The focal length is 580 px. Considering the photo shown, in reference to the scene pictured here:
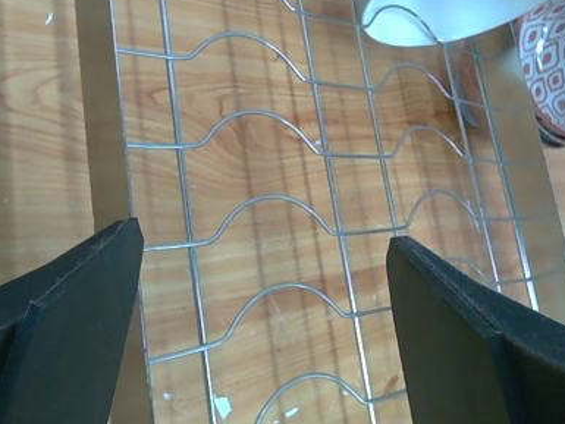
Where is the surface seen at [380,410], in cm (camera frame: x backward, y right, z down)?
(-32.9, 5.5, 11.0)

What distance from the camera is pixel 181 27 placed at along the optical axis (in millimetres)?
295

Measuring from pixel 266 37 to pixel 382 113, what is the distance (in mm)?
102

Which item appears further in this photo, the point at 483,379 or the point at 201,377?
the point at 201,377

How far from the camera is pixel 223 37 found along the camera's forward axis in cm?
31.0

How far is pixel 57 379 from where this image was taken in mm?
95

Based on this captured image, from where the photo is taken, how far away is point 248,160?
30.6 centimetres

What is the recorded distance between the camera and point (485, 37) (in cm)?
38.2

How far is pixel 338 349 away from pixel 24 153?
189mm

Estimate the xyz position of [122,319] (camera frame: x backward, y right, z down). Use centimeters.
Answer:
(-13.5, -3.7, 2.5)

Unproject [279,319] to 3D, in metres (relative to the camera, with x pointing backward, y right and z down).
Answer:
(-0.297, -0.002, 0.054)

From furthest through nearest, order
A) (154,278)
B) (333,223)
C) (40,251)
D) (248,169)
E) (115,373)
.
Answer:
1. (333,223)
2. (248,169)
3. (154,278)
4. (40,251)
5. (115,373)

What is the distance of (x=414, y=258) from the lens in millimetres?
126

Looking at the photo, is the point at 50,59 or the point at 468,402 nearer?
the point at 468,402

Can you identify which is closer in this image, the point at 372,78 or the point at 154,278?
the point at 154,278

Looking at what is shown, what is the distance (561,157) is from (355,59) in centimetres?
28.1

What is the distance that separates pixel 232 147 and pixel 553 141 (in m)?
0.245

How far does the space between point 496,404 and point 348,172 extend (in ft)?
0.914

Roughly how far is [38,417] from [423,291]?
2.86 inches

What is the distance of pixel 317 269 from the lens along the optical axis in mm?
321

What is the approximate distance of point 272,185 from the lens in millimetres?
313

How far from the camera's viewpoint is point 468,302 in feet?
0.324

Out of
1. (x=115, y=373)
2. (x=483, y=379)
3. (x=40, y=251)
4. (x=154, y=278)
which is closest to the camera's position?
(x=483, y=379)
